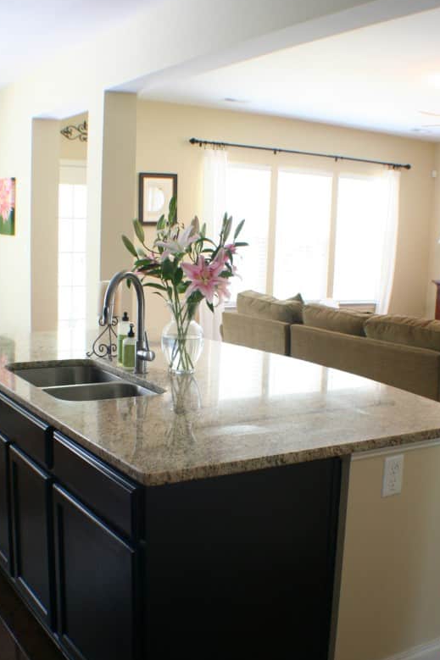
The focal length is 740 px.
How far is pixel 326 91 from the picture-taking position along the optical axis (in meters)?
6.68

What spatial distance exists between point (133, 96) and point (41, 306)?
88.5 inches

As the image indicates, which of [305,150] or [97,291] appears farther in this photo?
[305,150]

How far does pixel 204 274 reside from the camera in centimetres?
258

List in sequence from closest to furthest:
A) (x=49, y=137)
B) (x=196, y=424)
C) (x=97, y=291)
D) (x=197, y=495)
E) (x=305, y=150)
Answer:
(x=197, y=495), (x=196, y=424), (x=97, y=291), (x=49, y=137), (x=305, y=150)

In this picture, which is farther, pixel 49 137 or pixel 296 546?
pixel 49 137

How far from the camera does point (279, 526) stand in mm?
2060

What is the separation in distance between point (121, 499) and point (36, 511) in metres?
0.75

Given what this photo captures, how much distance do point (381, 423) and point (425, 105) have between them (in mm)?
5669

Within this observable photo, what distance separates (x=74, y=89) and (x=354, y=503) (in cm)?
405

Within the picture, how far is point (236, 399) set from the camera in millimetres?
2578

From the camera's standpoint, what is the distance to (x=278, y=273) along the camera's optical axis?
8.56 meters

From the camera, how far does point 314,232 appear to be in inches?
347

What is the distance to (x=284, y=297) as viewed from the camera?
8.64 m

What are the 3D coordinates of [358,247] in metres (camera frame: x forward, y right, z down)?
(9.27, 1.71, -1.02)

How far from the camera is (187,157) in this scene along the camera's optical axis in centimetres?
768

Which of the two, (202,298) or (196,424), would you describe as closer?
(196,424)

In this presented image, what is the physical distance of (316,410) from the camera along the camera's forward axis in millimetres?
2451

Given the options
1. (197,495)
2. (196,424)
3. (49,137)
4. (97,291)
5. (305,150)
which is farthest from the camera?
(305,150)

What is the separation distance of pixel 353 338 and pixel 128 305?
1582mm

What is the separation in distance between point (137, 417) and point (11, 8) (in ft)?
9.86

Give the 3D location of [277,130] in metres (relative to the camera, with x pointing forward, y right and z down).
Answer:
(8.29, 0.63, -2.20)

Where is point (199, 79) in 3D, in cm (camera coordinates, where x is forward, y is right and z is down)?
(630, -17, -210)
